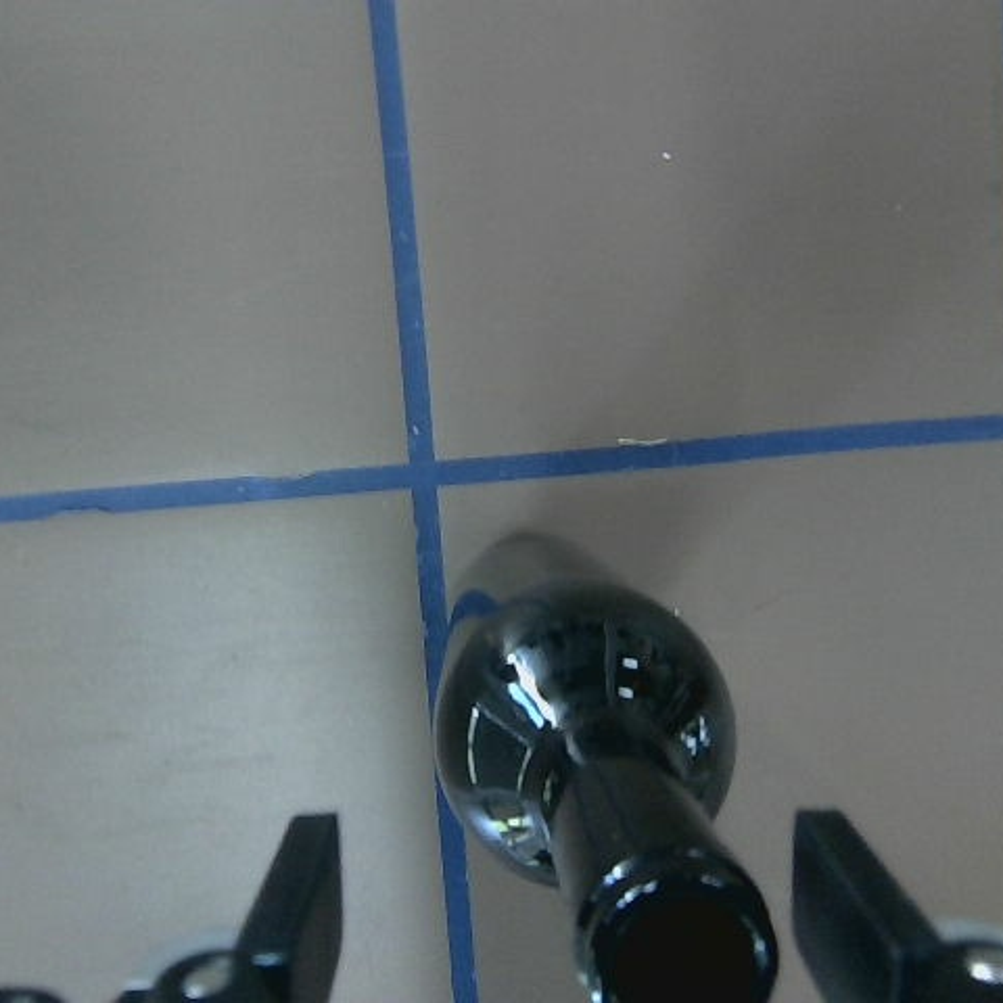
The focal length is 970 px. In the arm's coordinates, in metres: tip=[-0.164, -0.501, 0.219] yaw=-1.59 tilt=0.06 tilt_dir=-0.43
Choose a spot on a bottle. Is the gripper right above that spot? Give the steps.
Bottle: pixel (581, 701)
Where the gripper would land: (562, 852)
Offset right in the image ≈ 0.010 m
Offset up in the image ≈ 0.011 m
Image right, in the arm's axes = (cos(yaw), sin(yaw)) = (cos(-1.59), sin(-1.59)) = (-0.019, -1.000)
Image up, in the arm's axes = (-sin(yaw), cos(yaw)) = (1.000, -0.019)
Move = offset right × image right + offset up × image up = 0.010 × (-0.019, -1.000) + 0.011 × (1.000, -0.019) = (0.011, -0.010) m
Target = tip + move = (-0.164, -0.501) + (0.011, -0.010) = (-0.153, -0.511) m
Length of the move = √(0.011² + (-0.010)²) = 0.015 m
Lined up (within 0.02 m)? 0.015 < 0.02, so yes
